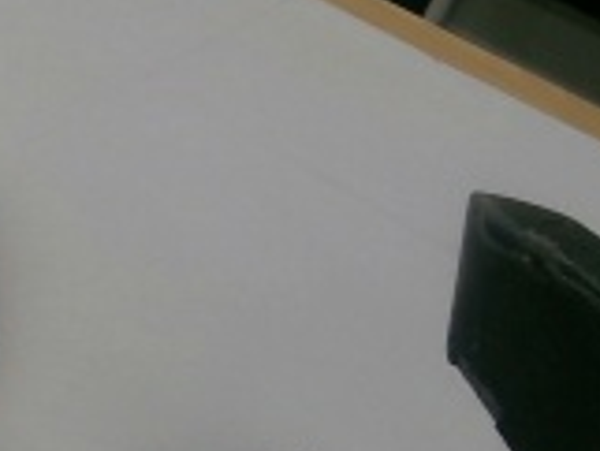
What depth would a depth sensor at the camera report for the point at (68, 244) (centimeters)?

22.6 cm.

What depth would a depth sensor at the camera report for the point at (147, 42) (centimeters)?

33.4 cm.

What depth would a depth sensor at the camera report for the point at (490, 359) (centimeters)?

9.8 cm.

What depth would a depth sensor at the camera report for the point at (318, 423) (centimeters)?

21.2 cm.

